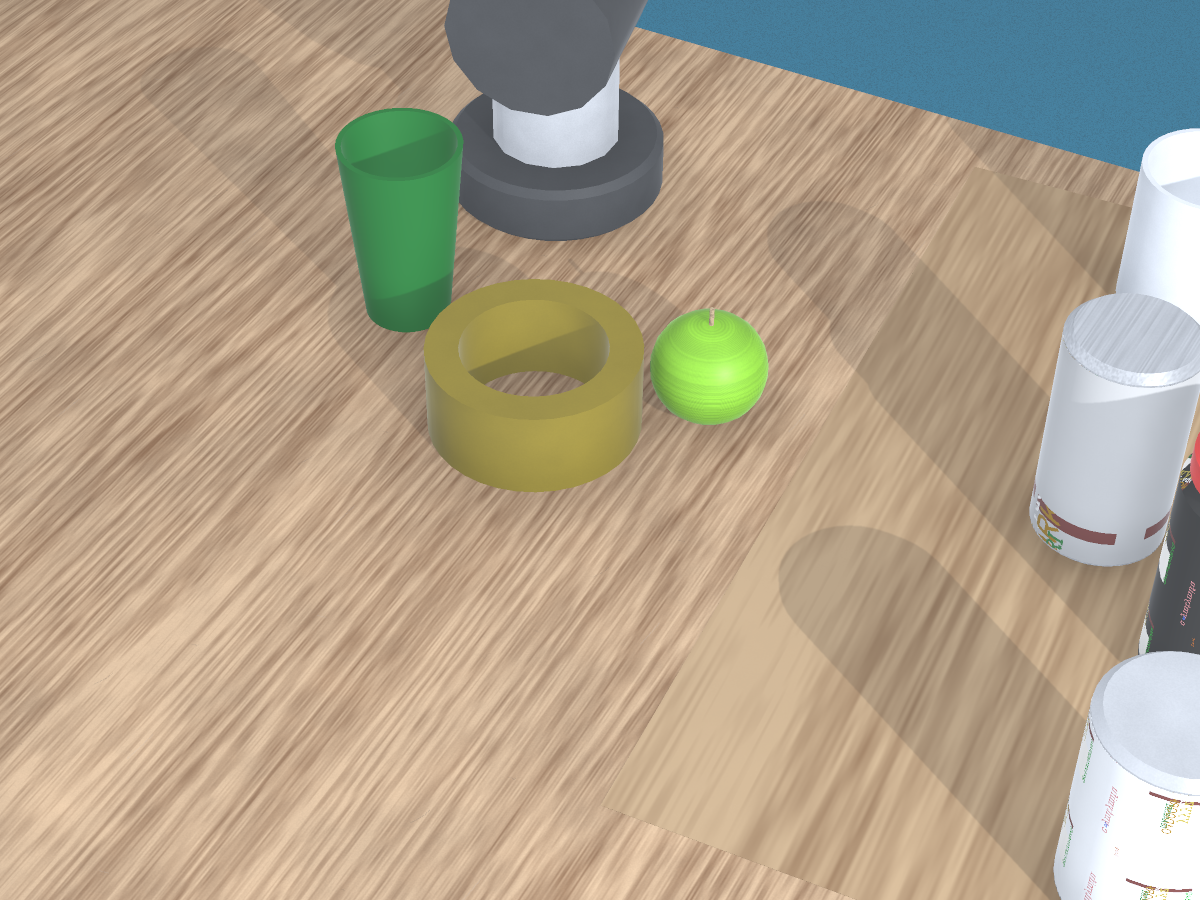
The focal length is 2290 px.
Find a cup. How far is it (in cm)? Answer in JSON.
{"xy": [402, 211], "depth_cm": 116.8}
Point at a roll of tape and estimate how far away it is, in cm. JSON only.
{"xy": [531, 426], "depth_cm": 111.1}
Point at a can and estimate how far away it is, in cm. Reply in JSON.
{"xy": [1116, 428], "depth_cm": 104.2}
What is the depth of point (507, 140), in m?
1.29
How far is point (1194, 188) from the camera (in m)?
1.25
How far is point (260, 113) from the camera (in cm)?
138.5
